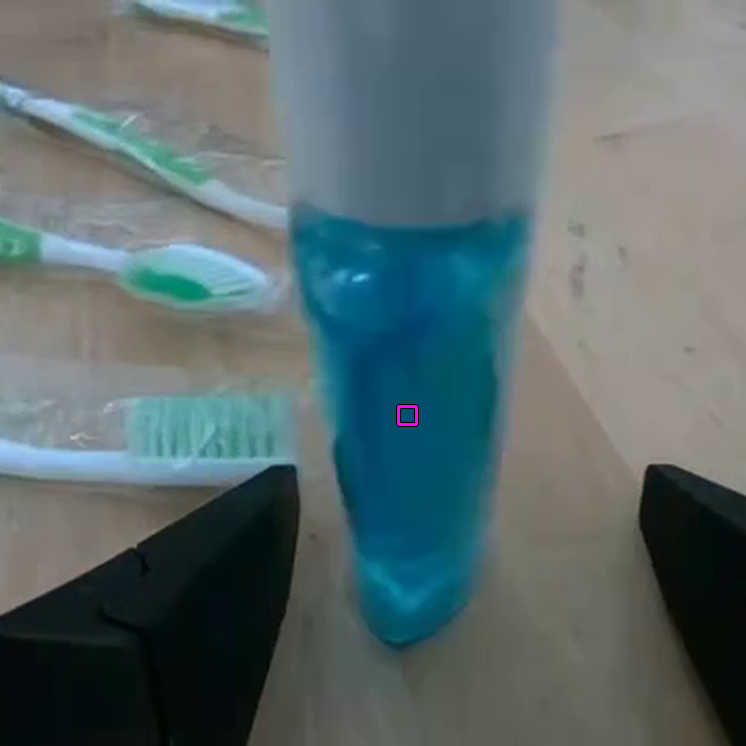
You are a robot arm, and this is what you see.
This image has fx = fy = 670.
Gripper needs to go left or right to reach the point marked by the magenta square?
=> Hmm, left.
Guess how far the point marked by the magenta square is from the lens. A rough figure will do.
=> Somewhere near 7 cm.
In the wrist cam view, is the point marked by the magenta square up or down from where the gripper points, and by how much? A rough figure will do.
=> Offset is 3 cm up.
